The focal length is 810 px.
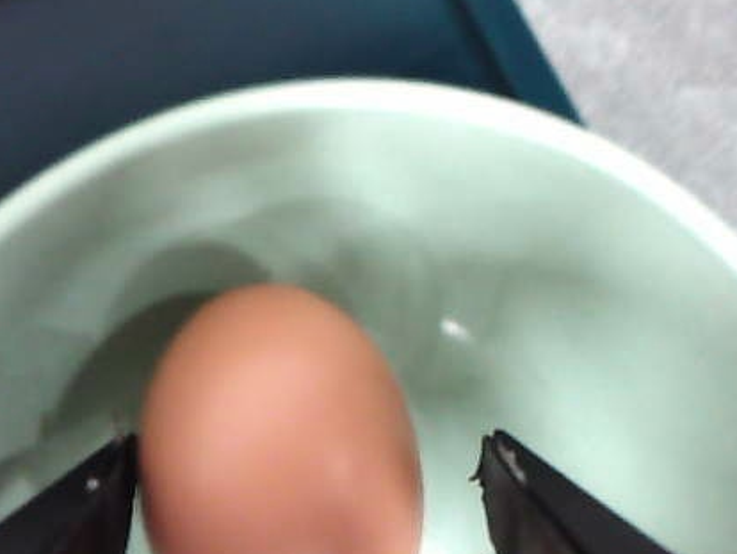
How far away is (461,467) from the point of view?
158 mm

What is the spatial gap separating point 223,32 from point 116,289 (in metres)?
0.06

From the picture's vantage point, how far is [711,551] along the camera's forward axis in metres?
0.13

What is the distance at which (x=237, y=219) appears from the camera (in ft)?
0.43

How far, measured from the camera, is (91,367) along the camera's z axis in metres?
0.14

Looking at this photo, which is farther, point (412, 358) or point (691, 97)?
point (691, 97)

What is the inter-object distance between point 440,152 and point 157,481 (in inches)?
2.38

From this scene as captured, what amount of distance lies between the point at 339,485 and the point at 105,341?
53 millimetres

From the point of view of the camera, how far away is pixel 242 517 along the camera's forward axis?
10.5 centimetres

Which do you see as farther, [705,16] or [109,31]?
[705,16]

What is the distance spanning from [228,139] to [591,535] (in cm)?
6.5

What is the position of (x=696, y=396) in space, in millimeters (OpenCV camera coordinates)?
(48, 18, 124)

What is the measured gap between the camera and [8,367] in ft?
0.38

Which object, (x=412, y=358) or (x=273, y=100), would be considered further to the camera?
(x=412, y=358)

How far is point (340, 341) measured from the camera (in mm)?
120

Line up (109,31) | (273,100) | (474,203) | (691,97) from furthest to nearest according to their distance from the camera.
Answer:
1. (691,97)
2. (109,31)
3. (474,203)
4. (273,100)

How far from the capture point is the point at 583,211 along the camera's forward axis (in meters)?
0.12

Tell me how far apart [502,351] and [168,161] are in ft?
0.25

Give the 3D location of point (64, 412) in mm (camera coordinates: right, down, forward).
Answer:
(-52, 23, 136)

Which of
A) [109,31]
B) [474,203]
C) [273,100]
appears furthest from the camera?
[109,31]

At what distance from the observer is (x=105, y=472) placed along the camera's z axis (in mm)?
109

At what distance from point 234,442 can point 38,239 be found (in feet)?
0.12

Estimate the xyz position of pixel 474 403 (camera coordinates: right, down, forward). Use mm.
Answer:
(20, 24, 158)
